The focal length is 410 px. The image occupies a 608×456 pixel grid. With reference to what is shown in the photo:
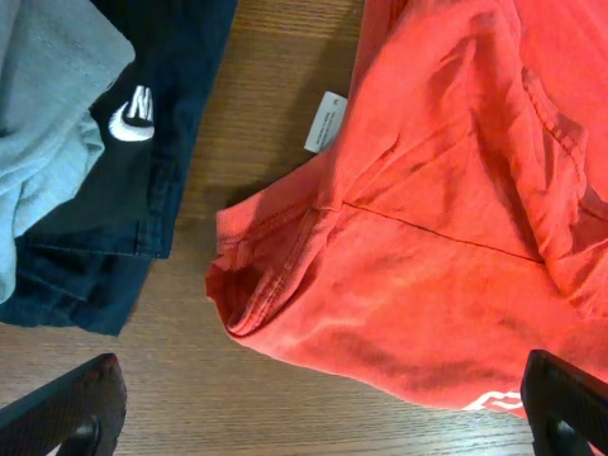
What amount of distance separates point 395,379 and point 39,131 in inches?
8.39

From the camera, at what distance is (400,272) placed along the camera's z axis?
0.761ft

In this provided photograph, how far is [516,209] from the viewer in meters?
0.227

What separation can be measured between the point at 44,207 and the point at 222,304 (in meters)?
0.093

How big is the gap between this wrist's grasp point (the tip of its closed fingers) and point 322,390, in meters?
0.171

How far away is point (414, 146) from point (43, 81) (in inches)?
6.63

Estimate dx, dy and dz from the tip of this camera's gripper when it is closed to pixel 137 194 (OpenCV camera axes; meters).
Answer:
(-0.078, -0.049, 0.093)

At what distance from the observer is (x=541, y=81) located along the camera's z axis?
0.733ft

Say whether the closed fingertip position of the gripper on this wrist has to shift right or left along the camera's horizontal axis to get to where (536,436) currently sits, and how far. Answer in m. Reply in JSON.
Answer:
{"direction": "right", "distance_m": 0.047}

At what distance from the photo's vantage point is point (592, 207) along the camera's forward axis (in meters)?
0.227

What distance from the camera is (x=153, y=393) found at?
0.813 ft

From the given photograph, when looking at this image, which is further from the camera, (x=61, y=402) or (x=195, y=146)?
(x=195, y=146)

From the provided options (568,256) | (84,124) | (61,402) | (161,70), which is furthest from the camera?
(568,256)

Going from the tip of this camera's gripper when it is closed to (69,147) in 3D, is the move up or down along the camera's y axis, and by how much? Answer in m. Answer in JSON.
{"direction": "up", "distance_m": 0.064}

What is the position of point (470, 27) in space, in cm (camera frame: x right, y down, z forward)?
(8.9, -10.7, 21.4)

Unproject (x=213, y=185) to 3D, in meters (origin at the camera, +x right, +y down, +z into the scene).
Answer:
(-0.049, -0.023, 0.229)

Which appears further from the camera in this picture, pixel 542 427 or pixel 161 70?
pixel 161 70

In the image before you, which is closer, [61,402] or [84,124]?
[61,402]

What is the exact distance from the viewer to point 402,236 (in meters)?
0.226

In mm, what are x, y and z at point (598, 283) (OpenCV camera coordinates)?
(166, 31, 222)

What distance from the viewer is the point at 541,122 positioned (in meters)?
0.223

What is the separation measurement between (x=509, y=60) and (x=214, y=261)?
0.621ft

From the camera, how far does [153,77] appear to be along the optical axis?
0.188 metres

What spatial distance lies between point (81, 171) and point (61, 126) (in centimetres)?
2.4

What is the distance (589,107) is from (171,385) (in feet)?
0.962

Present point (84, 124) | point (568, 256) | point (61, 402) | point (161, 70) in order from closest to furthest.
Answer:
point (61, 402)
point (84, 124)
point (161, 70)
point (568, 256)

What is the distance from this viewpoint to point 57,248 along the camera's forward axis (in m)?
0.205
